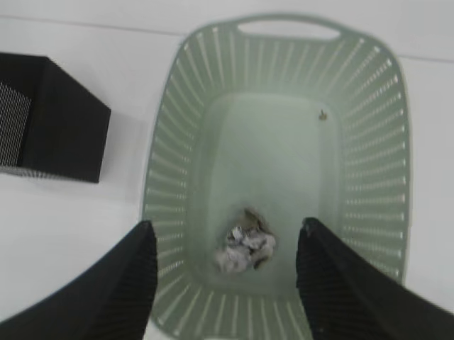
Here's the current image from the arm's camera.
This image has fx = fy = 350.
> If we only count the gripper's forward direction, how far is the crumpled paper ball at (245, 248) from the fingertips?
Along the gripper's pointing direction, the crumpled paper ball at (245, 248) lies ahead of the fingertips by 5.0in.
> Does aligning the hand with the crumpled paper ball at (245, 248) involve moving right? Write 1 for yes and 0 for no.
1
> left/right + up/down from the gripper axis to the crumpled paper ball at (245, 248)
In gripper coordinates, pointing the fingers straight at the crumpled paper ball at (245, 248) calls for a shift of 0.7in right and 4.4in down.
